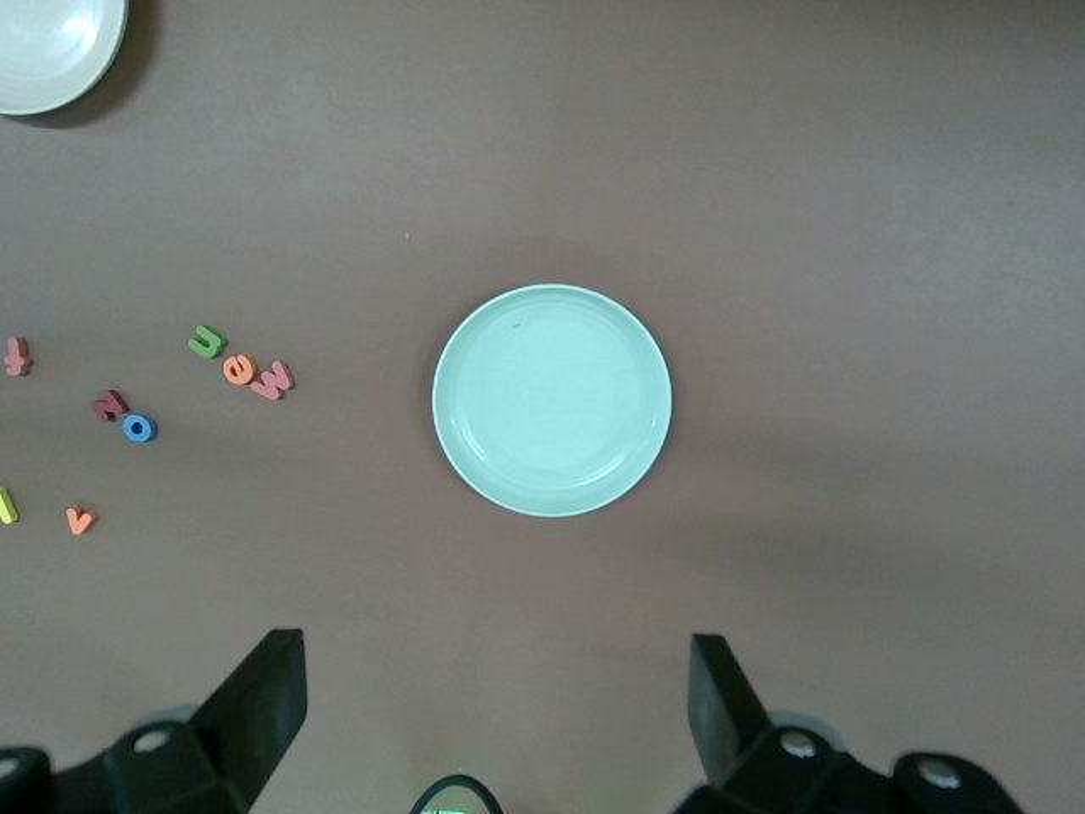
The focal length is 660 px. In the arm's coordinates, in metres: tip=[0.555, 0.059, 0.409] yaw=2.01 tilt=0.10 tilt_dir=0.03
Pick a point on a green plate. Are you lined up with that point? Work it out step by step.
Green plate: at (551, 399)
Going straight down, the gripper lands at: (547, 382)
Offset right in the picture ≈ 0.004 m
Offset up in the picture ≈ -0.015 m
Picture right, in the arm's axes = (cos(yaw), sin(yaw)) = (cos(2.01), sin(2.01)) = (-0.425, 0.905)
Picture up, in the arm's axes = (-sin(yaw), cos(yaw)) = (-0.905, -0.425)
Move = offset right × picture right + offset up × picture up = 0.004 × (-0.425, 0.905) + (-0.015) × (-0.905, -0.425) = (0.012, 0.010) m
Goal = tip + move = (0.555, 0.059) + (0.012, 0.010) = (0.567, 0.069) m
Length of the move = √(0.012² + 0.010²) = 0.016 m
Lined up (within 0.02 m)? 0.016 < 0.02, so yes
